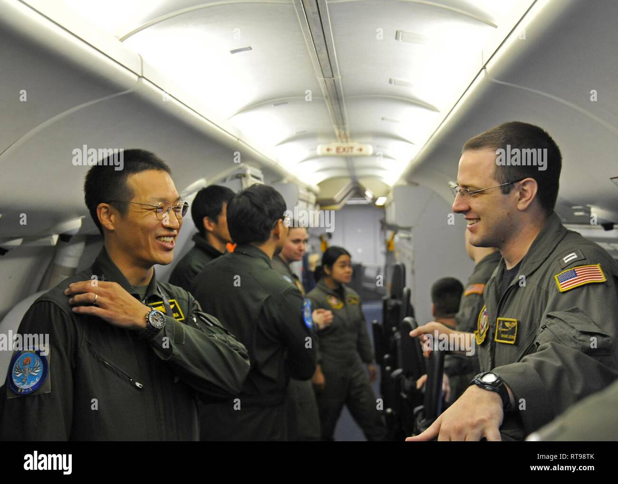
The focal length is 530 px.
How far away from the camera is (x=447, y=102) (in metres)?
3.09

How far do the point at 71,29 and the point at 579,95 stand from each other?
186 cm

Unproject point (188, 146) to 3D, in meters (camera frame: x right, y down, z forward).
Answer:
(-0.76, -0.60, 3.37)

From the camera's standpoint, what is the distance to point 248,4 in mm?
2473

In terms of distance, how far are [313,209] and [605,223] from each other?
6148 mm

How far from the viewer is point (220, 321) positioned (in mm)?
2510

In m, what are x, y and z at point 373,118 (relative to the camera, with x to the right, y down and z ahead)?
(0.53, -1.02, 4.41)

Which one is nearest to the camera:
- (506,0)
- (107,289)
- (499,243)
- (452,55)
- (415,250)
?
(107,289)

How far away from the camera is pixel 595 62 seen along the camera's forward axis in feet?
5.92

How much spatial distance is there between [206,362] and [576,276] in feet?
3.53

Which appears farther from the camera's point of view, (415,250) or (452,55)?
(415,250)

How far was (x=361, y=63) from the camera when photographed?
10.4 ft

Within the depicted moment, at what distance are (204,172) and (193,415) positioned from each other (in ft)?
8.08

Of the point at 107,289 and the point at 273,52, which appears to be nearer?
the point at 107,289

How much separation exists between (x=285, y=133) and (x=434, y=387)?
299 cm

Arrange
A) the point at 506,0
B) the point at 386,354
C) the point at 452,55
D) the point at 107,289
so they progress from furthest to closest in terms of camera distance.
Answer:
the point at 386,354 > the point at 452,55 > the point at 506,0 > the point at 107,289

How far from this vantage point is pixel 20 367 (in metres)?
1.35

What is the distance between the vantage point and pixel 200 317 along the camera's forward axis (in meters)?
1.89

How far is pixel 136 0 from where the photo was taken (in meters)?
2.28

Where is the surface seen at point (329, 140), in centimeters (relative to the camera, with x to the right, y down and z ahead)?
(19, -93, 490)

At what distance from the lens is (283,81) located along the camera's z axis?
3.38 meters

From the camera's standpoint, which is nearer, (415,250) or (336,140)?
(336,140)

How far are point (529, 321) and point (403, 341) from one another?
1.15 meters
